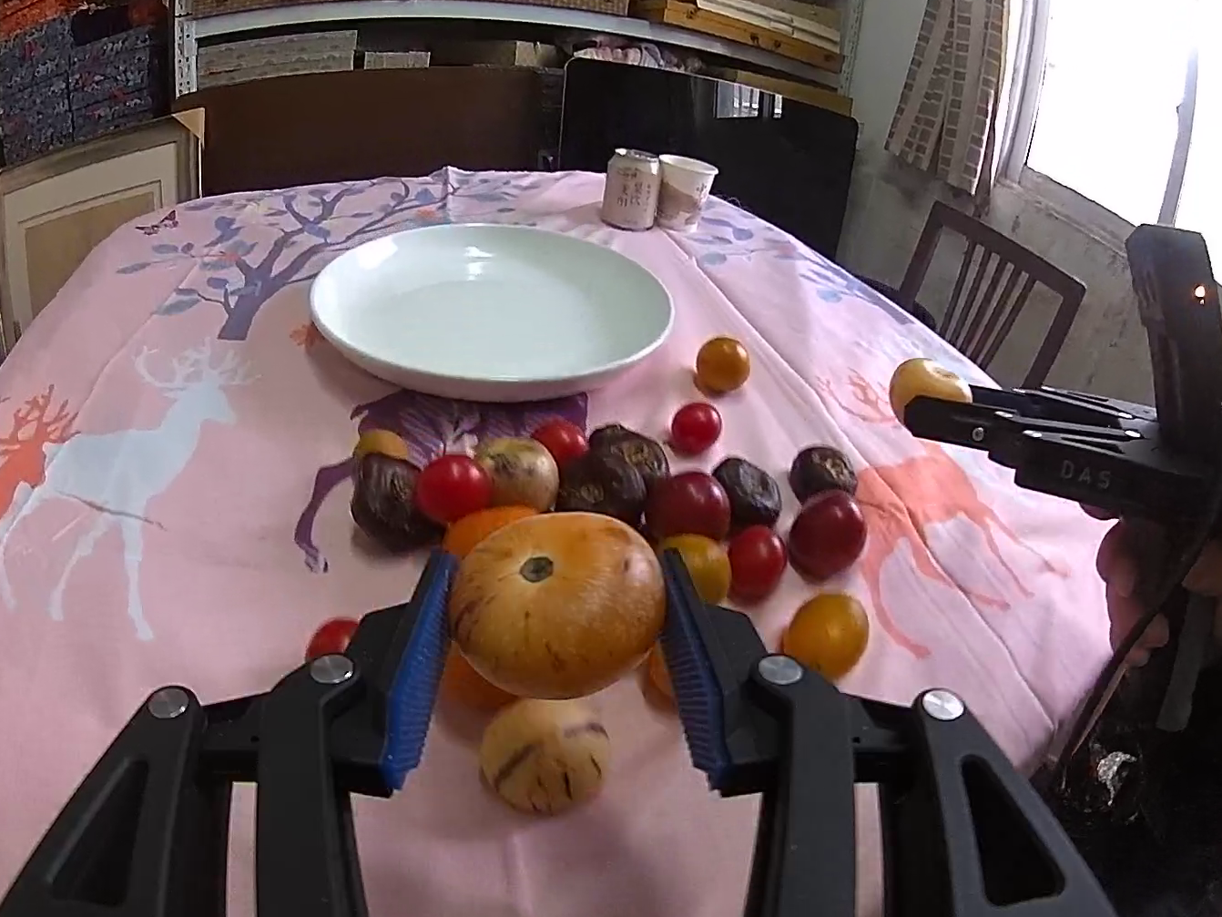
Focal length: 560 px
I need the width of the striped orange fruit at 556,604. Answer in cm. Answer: Looks like 4.0 centimetres.
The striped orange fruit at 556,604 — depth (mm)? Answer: Estimated at 93 millimetres.
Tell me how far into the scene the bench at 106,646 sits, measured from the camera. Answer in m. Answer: About 0.160 metres.
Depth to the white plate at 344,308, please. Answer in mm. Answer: Roughly 370 millimetres from the viewpoint.
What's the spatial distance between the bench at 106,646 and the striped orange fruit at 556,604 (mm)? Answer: Somewhere around 204 millimetres.
